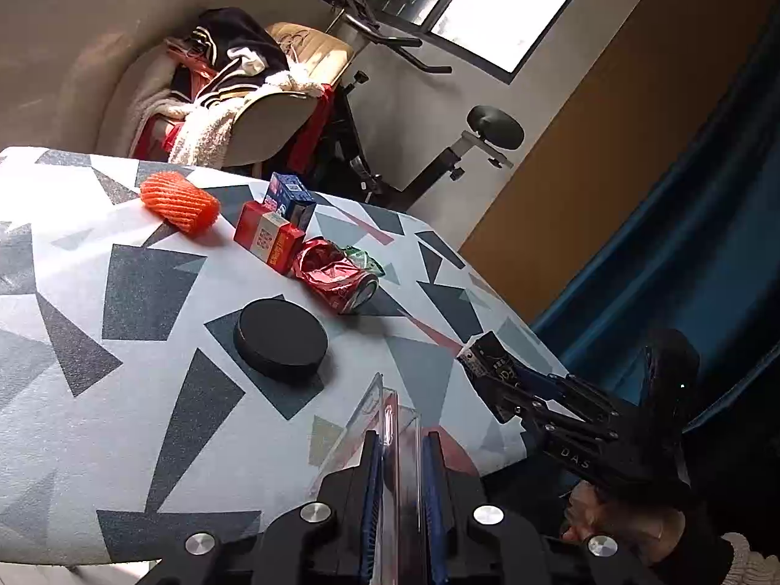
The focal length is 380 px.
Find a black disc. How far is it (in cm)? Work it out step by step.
Pixel: (277, 336)
Endpoints: (237, 318), (322, 360)
Size in the image = sqrt((322 - 237)^2 + (360 - 318)^2) = 95 px
Physical size ≈ 9.0 cm
Distance from the camera = focal length * physical size / size in the image = 380 * 9.0 / 95 = 36.0 cm
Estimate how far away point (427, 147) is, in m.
1.403
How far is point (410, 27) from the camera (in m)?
1.287
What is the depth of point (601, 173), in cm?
74.7
